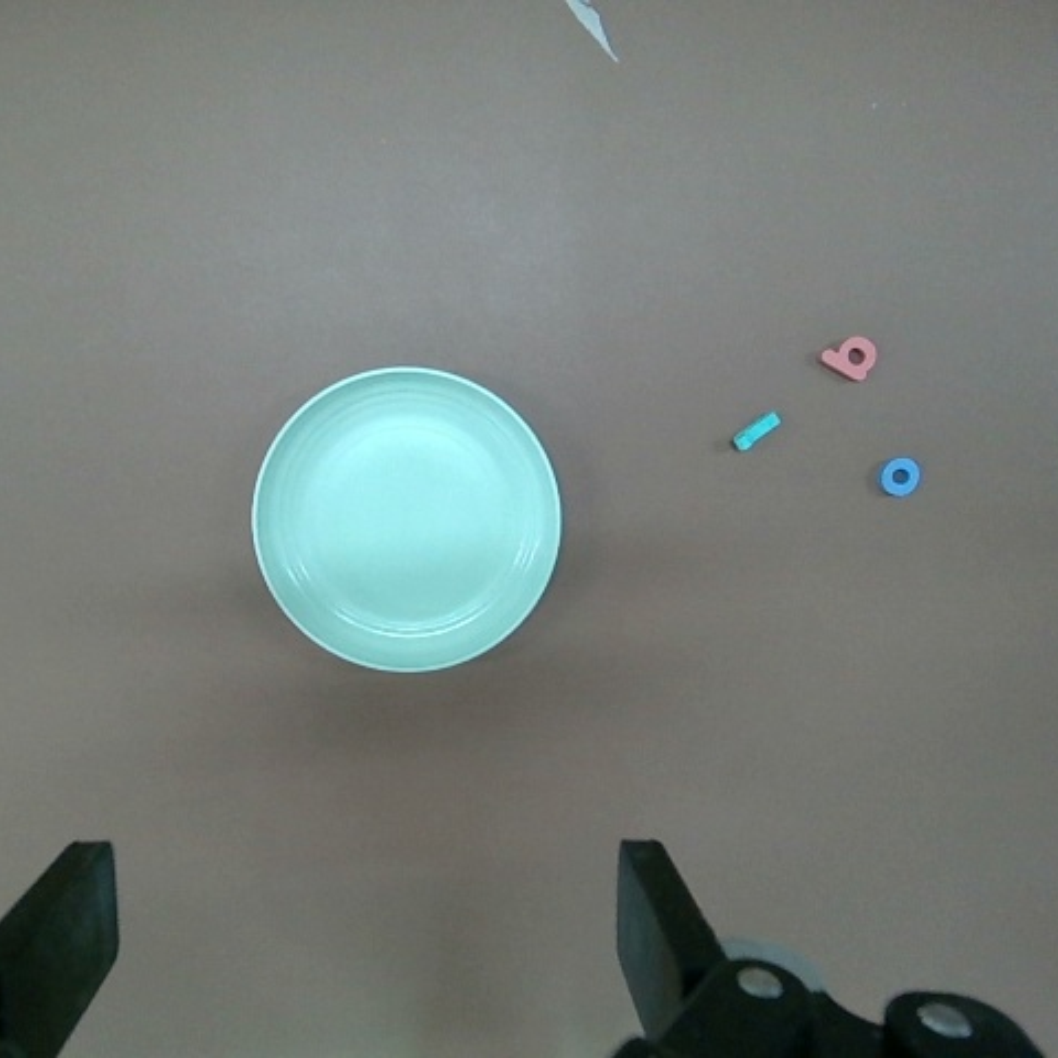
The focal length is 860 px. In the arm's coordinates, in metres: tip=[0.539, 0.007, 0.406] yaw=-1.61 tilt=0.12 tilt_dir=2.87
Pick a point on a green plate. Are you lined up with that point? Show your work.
Green plate: pixel (404, 519)
Where the gripper would land: (425, 504)
Offset right in the picture ≈ -0.014 m
Offset up in the picture ≈ -0.009 m
Picture right, in the arm's axes = (cos(yaw), sin(yaw)) = (cos(-1.61), sin(-1.61)) = (-0.039, -0.999)
Picture up, in the arm's axes = (-sin(yaw), cos(yaw)) = (0.999, -0.039)
Move = offset right × picture right + offset up × picture up = -0.014 × (-0.039, -0.999) + (-0.009) × (0.999, -0.039) = (-0.008, 0.014) m
Target = tip + move = (0.539, 0.007) + (-0.008, 0.014) = (0.531, 0.021) m
Length of the move = √((-0.008)² + 0.014²) = 0.016 m
Lined up (within 0.02 m)? 0.016 < 0.02, so yes
